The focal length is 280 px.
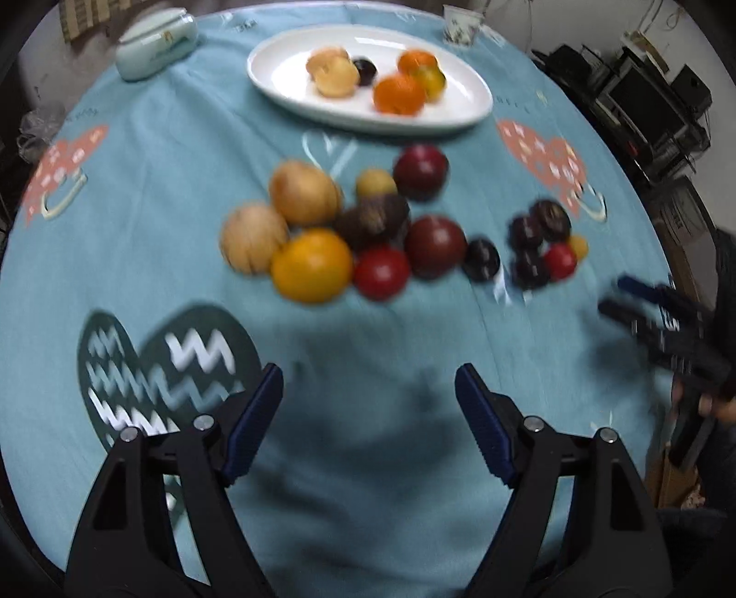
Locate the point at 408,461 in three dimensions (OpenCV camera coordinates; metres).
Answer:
(0.022, 0.092, 0.133)

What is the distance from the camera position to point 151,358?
123 millimetres

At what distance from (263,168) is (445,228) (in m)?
0.131

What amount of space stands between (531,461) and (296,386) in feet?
0.378

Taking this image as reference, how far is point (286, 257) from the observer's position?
134 mm

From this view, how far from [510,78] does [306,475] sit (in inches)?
22.21

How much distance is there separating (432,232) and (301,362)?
0.099 meters

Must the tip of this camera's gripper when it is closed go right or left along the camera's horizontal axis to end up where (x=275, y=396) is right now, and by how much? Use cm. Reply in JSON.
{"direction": "left", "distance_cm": 3.6}

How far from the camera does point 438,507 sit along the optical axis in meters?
0.125

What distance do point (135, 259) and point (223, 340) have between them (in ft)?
0.295

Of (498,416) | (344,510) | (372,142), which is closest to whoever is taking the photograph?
(498,416)

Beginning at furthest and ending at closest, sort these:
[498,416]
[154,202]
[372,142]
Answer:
1. [372,142]
2. [154,202]
3. [498,416]

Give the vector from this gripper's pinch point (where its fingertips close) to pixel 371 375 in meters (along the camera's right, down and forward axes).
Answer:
(0.002, 0.010, 0.017)

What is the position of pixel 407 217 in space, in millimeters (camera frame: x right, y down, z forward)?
(22, -41, 152)

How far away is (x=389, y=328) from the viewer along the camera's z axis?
0.158 m

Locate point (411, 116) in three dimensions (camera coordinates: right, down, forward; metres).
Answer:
(0.036, -0.146, 0.201)

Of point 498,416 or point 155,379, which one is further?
point 155,379

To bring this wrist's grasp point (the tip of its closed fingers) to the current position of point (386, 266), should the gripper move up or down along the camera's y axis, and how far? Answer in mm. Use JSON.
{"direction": "up", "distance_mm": 48}

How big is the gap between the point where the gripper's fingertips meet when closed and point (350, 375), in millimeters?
20

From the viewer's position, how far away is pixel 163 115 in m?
0.184

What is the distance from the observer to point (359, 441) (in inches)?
5.26

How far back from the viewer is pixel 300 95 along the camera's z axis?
8.24 inches

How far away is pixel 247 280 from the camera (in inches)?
5.96

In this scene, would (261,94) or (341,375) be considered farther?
(261,94)

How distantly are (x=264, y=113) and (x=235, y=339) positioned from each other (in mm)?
192

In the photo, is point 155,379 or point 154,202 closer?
point 155,379

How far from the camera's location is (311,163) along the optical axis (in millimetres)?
189
